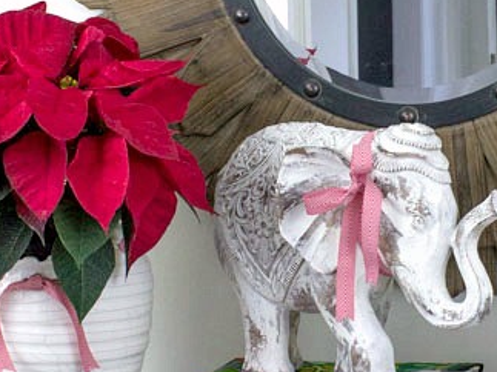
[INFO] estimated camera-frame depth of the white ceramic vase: 1.74 metres
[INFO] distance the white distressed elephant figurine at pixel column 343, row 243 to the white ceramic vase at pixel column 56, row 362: 0.27 metres
